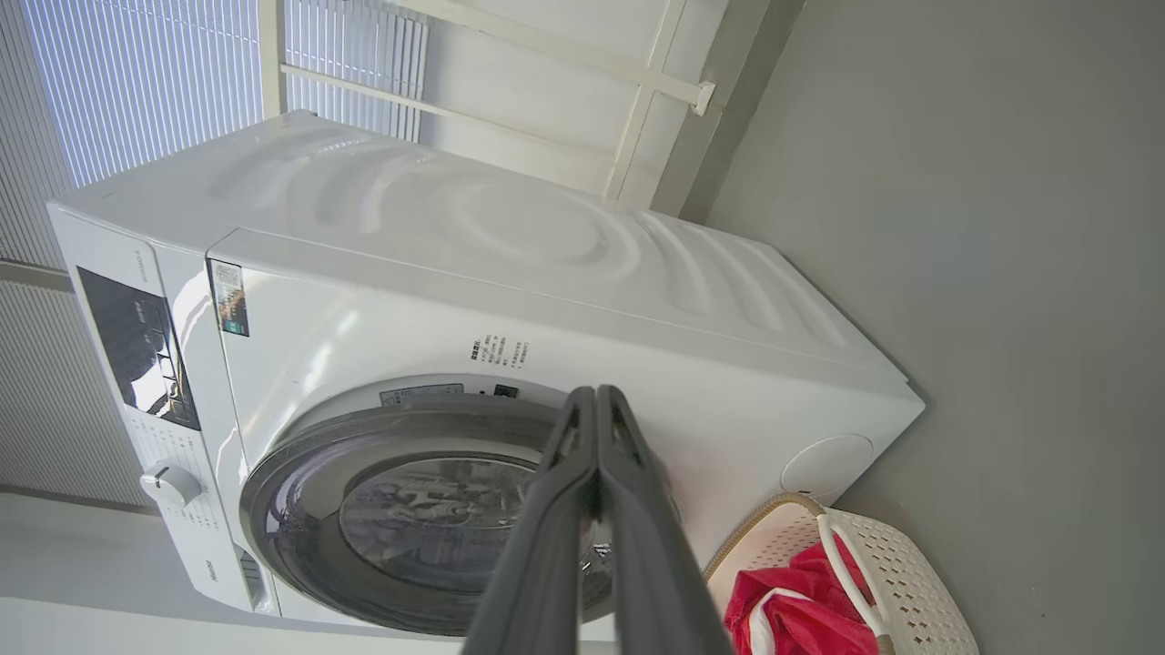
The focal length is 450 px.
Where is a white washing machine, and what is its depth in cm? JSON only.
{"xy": [358, 297], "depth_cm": 36.7}
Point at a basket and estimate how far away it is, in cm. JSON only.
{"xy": [916, 621], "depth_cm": 37.3}
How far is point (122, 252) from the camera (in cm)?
33.7
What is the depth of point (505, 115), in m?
1.169
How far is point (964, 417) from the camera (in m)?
0.461
